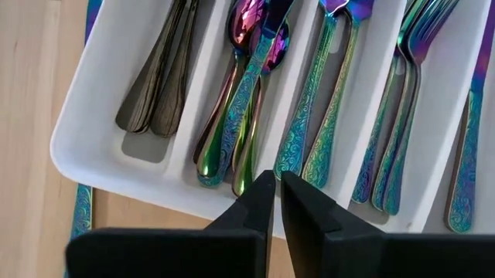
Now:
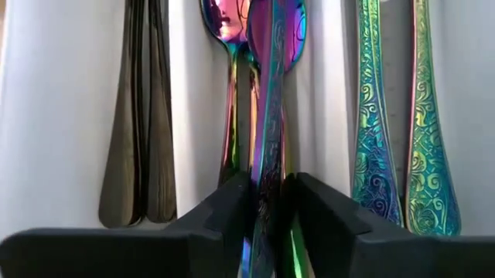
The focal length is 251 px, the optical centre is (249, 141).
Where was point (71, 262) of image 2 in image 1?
on the gripper
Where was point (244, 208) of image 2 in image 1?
on the gripper
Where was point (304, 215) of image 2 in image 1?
on the gripper
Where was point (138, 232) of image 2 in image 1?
on the gripper
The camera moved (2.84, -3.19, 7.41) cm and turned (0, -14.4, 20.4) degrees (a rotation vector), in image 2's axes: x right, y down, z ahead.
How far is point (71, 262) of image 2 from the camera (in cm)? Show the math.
Same point in image 1: it moves with the camera, so can't triangulate
Depth ≈ 3.6 cm
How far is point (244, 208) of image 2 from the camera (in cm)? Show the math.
Same point in image 1: it moves with the camera, so can't triangulate
Depth ≈ 8.4 cm
